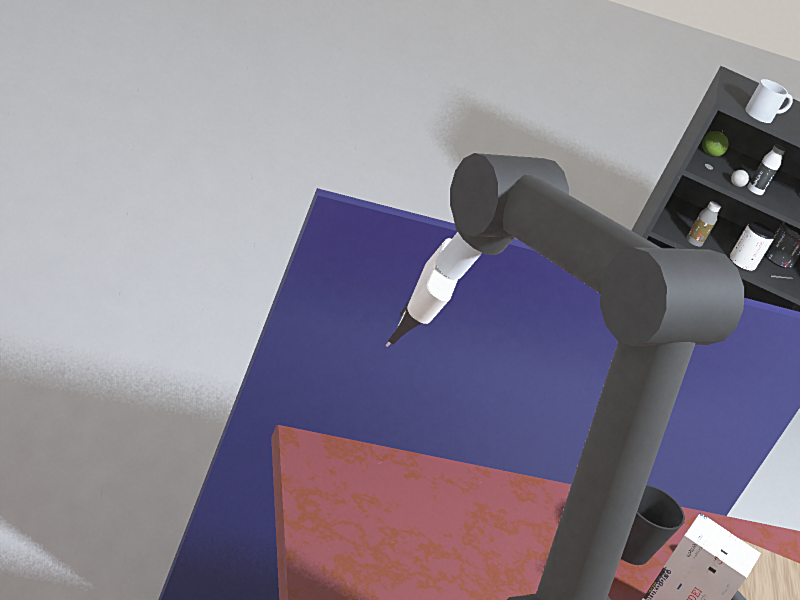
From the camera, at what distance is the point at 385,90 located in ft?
15.29

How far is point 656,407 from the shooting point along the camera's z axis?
150.3 cm

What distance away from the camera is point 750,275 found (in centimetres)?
359.6

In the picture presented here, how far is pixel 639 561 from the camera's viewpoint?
2.01 meters

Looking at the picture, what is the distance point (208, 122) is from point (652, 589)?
8.267 feet

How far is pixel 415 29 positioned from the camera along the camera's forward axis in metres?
5.18

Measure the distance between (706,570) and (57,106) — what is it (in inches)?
100.89

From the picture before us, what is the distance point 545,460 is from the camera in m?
2.38

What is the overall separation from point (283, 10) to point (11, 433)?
8.229 ft

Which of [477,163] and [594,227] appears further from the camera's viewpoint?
[477,163]

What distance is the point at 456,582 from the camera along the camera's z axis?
1.85 metres

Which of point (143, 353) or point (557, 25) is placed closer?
point (143, 353)

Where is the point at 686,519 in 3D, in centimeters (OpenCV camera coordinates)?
(44.2, 33.9, 214.5)

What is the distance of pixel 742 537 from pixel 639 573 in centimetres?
24.7

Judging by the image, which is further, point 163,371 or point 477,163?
point 163,371

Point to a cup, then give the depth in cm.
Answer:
(652, 525), 195.3 cm

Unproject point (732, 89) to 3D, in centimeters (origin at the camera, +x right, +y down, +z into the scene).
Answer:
(84.1, -53.2, 351.4)

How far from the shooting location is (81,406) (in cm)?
289.7
